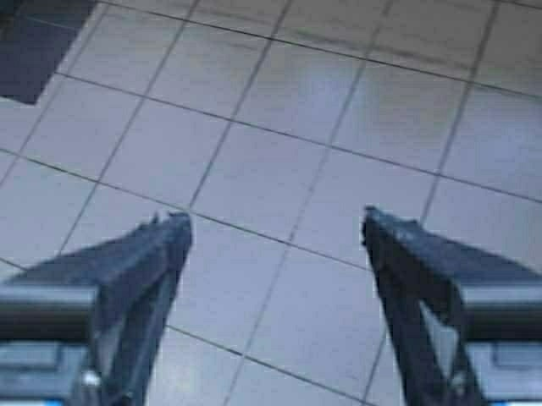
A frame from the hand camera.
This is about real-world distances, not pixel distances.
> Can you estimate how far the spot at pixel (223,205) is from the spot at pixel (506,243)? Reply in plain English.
The actual distance between the spot at pixel (506,243) and the spot at pixel (223,205) is close to 69.2 cm.
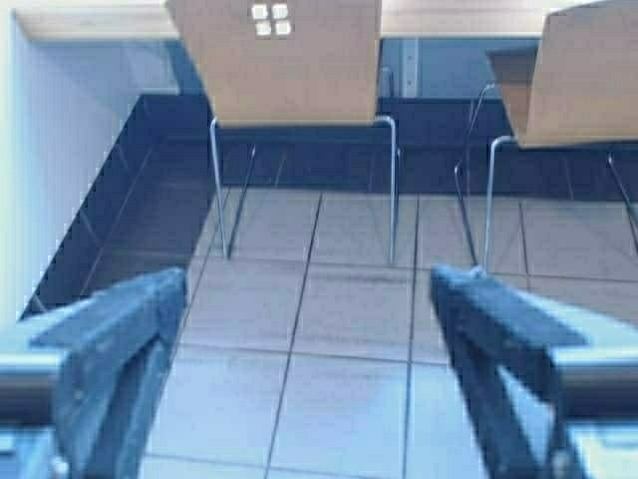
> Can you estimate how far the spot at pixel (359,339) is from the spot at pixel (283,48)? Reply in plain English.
The actual distance between the spot at pixel (283,48) and the spot at pixel (359,339) is close to 68.5 cm.
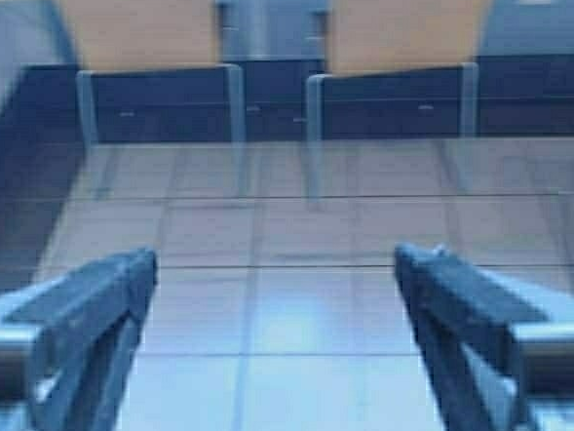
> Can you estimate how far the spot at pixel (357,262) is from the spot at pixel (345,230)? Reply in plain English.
The actual distance between the spot at pixel (345,230) and the spot at pixel (357,262) is close to 11.5 cm.
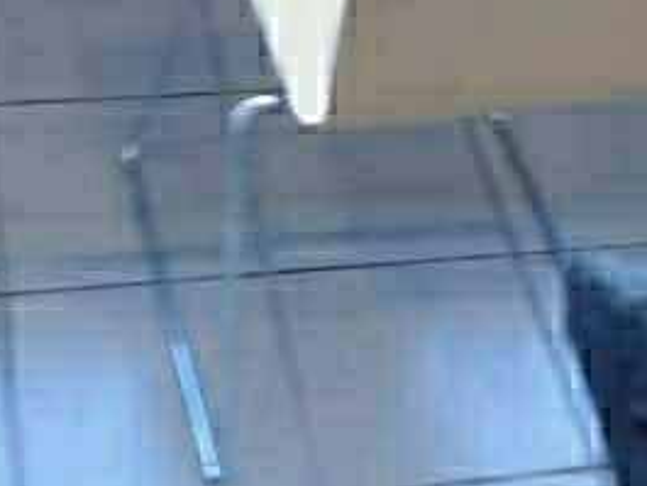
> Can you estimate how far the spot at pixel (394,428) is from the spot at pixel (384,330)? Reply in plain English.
The actual distance between the spot at pixel (384,330) and the spot at pixel (394,428) is close to 11.7 cm.
